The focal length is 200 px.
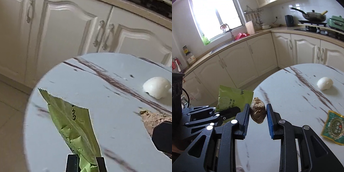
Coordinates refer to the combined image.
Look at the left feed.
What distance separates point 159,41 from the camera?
0.891 metres

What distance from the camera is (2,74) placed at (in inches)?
53.42

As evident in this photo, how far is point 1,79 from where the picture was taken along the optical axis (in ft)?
4.839

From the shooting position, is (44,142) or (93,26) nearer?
(44,142)

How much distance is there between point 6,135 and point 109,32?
795mm

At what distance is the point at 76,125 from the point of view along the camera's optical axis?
0.117m

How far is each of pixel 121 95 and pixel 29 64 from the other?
0.934 m

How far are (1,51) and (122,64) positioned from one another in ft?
3.230

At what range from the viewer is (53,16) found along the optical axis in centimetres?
102.6

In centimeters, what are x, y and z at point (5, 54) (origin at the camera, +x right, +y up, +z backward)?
(-51.1, 20.8, -126.7)

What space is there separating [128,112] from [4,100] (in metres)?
1.186

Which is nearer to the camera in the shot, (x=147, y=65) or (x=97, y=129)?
(x=97, y=129)

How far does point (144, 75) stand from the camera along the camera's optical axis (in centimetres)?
51.0

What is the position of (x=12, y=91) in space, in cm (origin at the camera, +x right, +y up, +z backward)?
(-53.1, -3.4, -146.3)

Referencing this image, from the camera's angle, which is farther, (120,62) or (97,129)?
(120,62)

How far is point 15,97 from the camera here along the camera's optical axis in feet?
4.681

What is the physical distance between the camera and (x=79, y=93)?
373 mm
